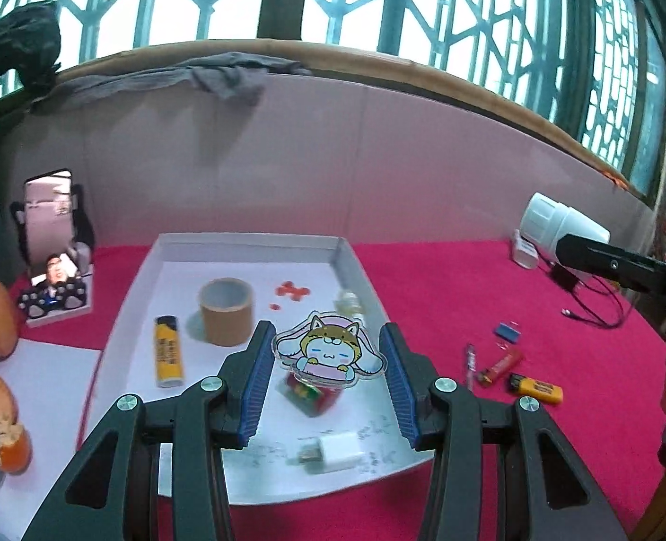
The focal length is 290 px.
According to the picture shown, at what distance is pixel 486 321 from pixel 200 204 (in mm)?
422

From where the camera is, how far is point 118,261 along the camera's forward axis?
32.9cm

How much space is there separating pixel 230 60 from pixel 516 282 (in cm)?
55.7

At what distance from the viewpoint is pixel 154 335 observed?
0.24 metres

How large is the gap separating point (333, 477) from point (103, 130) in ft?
1.50

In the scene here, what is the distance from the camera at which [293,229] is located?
430mm

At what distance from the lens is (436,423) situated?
6.7 centimetres

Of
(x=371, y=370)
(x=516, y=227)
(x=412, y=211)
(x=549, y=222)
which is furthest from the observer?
(x=516, y=227)

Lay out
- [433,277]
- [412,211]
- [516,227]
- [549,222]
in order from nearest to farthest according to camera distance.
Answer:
[549,222]
[433,277]
[412,211]
[516,227]

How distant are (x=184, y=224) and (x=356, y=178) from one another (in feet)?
0.85

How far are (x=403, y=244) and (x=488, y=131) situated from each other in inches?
10.46

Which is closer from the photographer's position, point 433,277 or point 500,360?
point 500,360

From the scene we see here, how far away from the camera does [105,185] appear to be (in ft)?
0.98

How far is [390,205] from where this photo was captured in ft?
1.49

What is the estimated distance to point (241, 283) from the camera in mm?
269

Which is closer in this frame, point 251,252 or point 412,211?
point 251,252

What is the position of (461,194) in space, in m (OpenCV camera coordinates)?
(0.235, -0.137, 0.484)

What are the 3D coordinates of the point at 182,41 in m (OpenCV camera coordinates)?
(-0.198, -0.301, 0.257)

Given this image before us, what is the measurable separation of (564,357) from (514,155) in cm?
39.1

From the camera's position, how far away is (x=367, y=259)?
438mm

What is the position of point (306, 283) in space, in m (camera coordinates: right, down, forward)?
(-0.034, 0.016, 0.366)

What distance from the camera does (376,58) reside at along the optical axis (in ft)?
1.13

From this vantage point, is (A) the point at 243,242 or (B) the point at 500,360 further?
(A) the point at 243,242
